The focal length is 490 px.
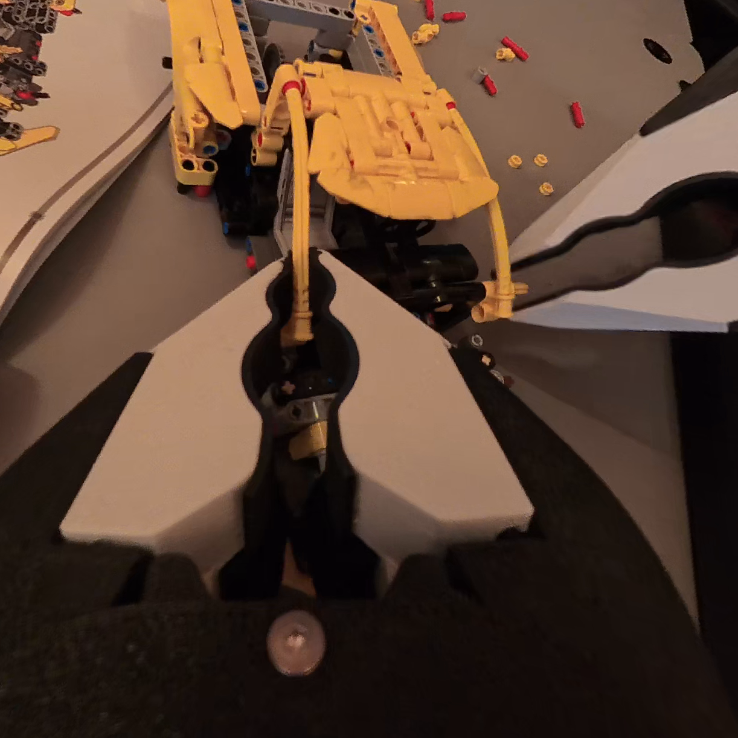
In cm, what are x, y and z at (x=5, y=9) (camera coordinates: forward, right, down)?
(16.9, -15.4, -15.2)

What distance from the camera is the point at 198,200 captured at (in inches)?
7.33

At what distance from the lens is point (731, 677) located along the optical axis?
212 mm

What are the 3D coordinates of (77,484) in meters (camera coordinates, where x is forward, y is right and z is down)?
(0.068, -0.042, 0.016)

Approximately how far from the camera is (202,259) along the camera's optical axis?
17.9 centimetres

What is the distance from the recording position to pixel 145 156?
0.595 feet

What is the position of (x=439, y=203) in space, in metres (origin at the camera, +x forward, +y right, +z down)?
(0.151, 0.021, -0.053)

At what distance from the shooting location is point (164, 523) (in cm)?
6.5

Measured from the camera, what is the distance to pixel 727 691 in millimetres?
211

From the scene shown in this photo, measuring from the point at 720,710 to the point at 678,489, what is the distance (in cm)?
22.0

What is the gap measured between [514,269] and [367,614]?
156mm

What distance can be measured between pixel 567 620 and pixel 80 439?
0.070m

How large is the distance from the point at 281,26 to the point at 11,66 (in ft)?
0.481

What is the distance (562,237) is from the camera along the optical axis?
0.568 ft

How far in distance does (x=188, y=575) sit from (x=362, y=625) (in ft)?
0.070

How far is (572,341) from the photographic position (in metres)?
0.259

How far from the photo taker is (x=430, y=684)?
5.2cm
